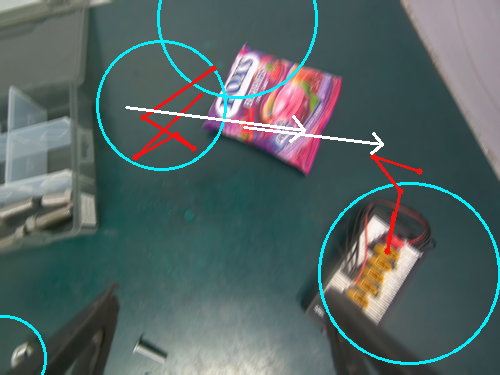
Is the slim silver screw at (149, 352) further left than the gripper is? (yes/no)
yes

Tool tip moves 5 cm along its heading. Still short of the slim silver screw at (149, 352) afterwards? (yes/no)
yes

